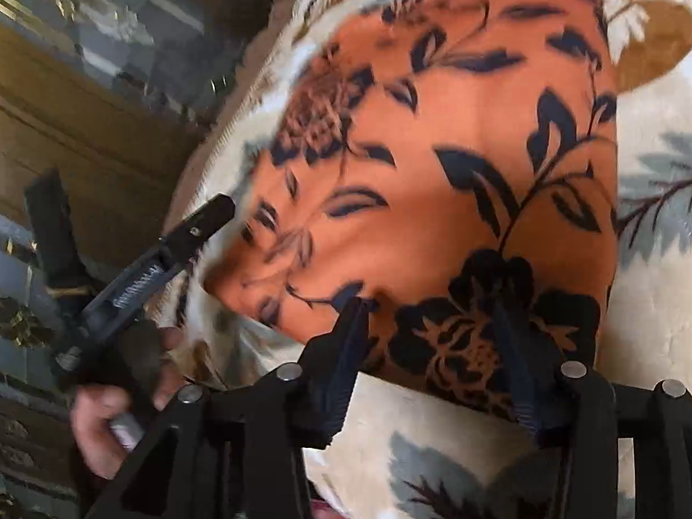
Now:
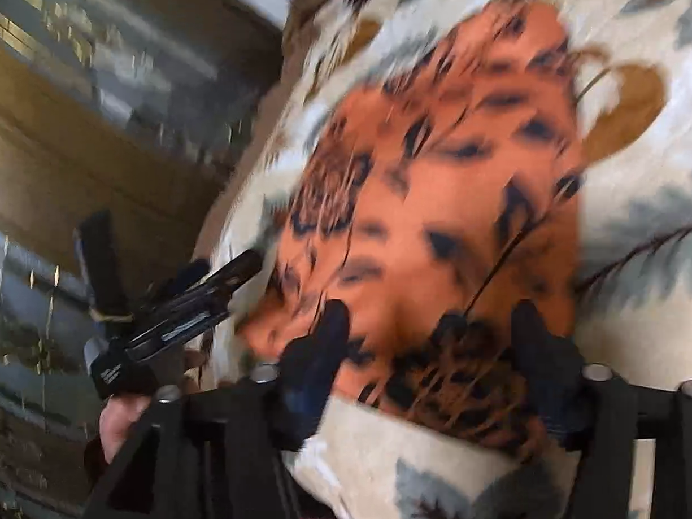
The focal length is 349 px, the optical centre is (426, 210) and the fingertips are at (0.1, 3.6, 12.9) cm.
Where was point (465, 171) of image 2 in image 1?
[487, 83]
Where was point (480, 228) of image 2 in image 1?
[509, 146]
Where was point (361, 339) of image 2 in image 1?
[356, 287]
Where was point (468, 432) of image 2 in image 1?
[494, 400]
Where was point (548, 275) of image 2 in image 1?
[590, 204]
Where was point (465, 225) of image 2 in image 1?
[490, 142]
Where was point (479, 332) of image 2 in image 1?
[514, 274]
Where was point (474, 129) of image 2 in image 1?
[495, 40]
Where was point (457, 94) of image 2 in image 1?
[472, 7]
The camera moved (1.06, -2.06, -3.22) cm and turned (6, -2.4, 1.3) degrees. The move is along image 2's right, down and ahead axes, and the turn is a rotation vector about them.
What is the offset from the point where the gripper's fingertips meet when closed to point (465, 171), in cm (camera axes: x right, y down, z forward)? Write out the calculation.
Same point in image 1: (487, 83)
Lens distortion: too large to triangulate
Estimated depth: about 16.6 cm
Right of the camera = (x - centre x) * depth / focal length = (465 - 426) * 16.6 / 349 = 1.9 cm
Down from the camera = (y - centre y) * depth / focal length = (171 - 210) * 16.6 / 349 = -1.9 cm
Offset = (right, down, depth) - fingertips = (1.9, -1.9, 16.6) - (0.1, 3.6, 12.9) = (1.8, -5.5, 3.7) cm
Between the fingers? no
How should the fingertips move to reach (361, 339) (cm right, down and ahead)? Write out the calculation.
Same point in image 1: (356, 287)
Lens distortion: too large to triangulate
Estimated depth: about 17.0 cm
Right of the camera: about -3.4 cm
Down from the camera: about 6.7 cm
Offset = (right, down, depth) - fingertips = (-3.4, 6.7, 17.0) - (0.1, 3.6, 12.9) = (-3.5, 3.1, 4.1) cm
Between the fingers? no
